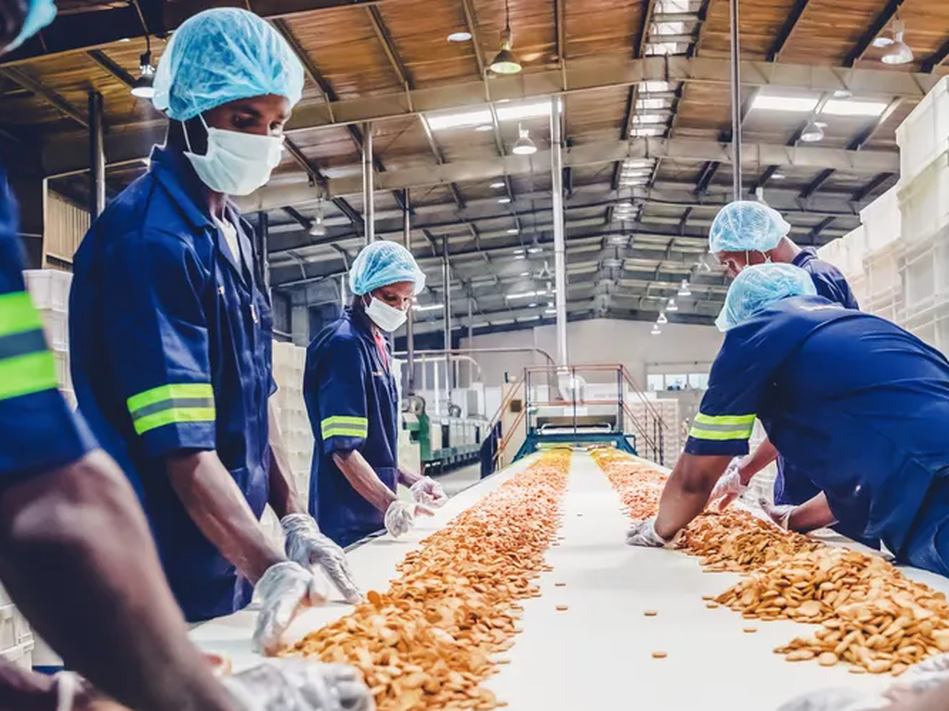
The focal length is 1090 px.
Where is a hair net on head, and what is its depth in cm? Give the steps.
Pixel: (763, 291)
Endpoints: (717, 318), (804, 271)
Size in the image = sqrt((804 - 717)**2 + (318 - 271)**2) = 99 px
Actual size ~ 23.6 cm
Distance from the camera = focal length * actual size / size in the image = 1090 * 23.6 / 99 = 259.8 cm
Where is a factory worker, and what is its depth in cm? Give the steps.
Pixel: (201, 332)
Endpoints: (191, 19), (213, 614)
Size in the image = sqrt((213 - 191)**2 + (614 - 19)**2) = 595 px
Actual size ~ 99.1 cm
Distance from the camera = focal length * actual size / size in the image = 1090 * 99.1 / 595 = 181.5 cm
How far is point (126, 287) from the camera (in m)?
1.723
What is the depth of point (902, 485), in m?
2.113
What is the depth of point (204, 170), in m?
1.886
